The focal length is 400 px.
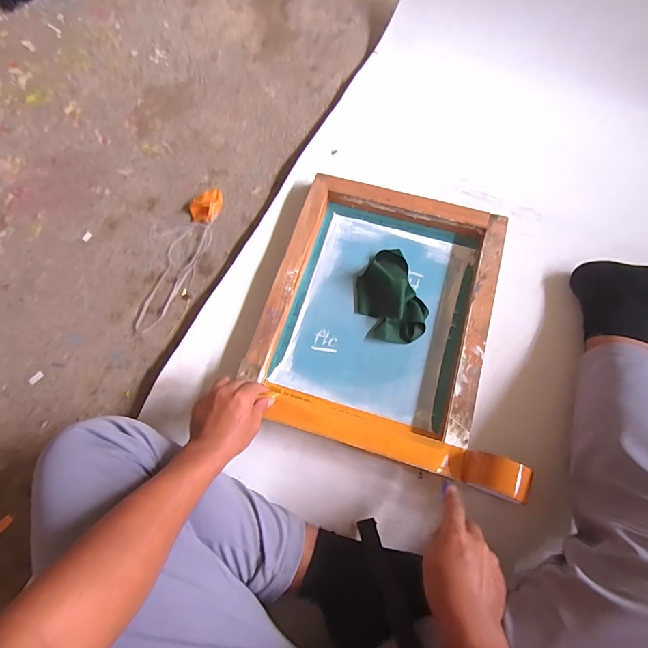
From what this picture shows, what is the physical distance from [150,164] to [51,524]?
685 mm

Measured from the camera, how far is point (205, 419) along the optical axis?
1.791ft

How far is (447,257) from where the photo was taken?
2.444 ft

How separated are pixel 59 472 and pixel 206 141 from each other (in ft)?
2.254

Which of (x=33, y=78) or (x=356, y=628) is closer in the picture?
(x=356, y=628)

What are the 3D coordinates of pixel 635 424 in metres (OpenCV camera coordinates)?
(0.400, 0.128, 0.517)

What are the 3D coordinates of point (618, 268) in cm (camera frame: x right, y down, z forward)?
(49.9, -9.5, 67.5)

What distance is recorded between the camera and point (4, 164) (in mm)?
851

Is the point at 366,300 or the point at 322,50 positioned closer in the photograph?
the point at 366,300

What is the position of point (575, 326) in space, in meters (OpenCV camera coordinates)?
(0.417, 0.003, 0.663)

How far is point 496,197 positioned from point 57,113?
37.91 inches

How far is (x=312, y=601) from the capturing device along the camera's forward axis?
0.554 metres

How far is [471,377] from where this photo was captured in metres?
0.635

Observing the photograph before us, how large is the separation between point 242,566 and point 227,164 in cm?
73.4

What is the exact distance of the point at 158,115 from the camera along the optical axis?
0.881 meters

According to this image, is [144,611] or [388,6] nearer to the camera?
[144,611]

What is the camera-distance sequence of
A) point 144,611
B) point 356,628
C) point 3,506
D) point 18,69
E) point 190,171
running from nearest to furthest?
1. point 144,611
2. point 356,628
3. point 3,506
4. point 190,171
5. point 18,69

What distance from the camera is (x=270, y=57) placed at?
939 millimetres

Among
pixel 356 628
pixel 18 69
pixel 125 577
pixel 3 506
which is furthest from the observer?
pixel 18 69

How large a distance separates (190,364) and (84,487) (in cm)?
25.0

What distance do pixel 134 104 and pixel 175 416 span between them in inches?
27.57

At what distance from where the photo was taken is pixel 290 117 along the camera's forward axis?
2.878 feet

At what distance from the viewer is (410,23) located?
912 mm
